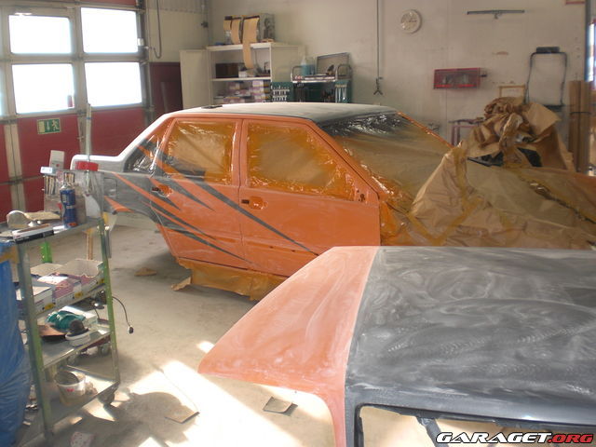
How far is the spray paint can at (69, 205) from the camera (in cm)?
286.5
